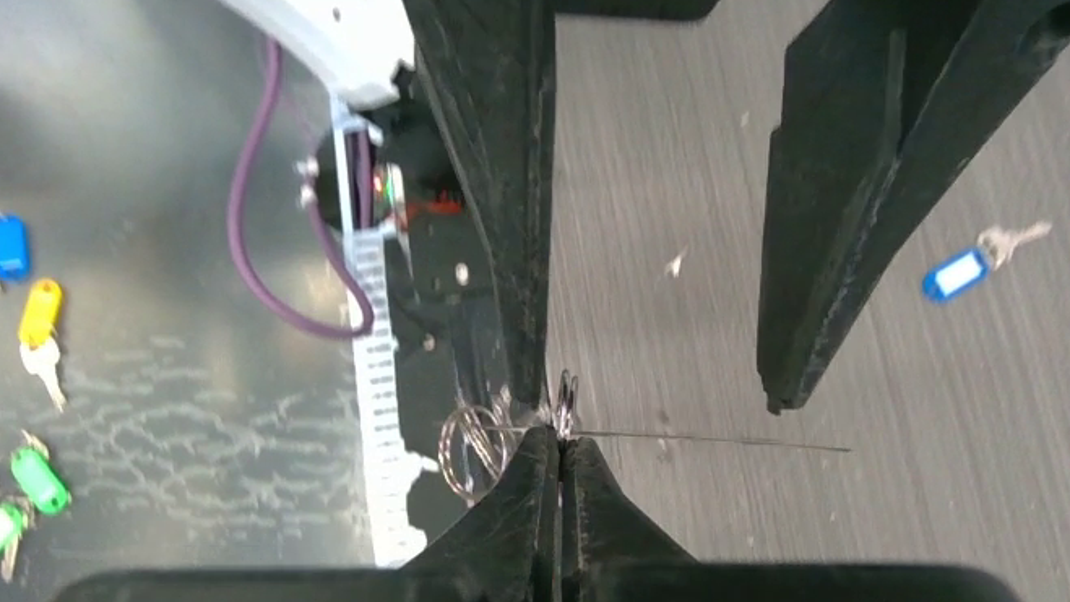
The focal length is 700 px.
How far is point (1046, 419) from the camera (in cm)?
46.6
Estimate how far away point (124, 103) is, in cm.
51.7
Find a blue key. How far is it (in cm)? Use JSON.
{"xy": [8, 226], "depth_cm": 49.6}
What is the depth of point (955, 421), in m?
0.467
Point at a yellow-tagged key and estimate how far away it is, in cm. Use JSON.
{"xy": [46, 294], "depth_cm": 48.7}
